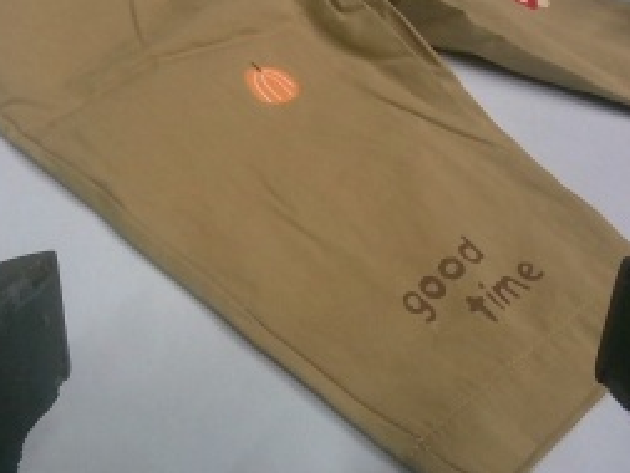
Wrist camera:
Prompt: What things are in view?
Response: brown printed garment, white surface, dark gripper fingers

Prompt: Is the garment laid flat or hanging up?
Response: laid flat

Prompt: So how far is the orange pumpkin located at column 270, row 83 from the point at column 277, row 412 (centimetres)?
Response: approximately 15.5 centimeters

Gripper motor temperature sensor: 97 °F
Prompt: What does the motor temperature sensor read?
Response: The gripper motor temperature sensor reads 97 °F.

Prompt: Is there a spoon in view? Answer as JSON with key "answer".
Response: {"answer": "no"}

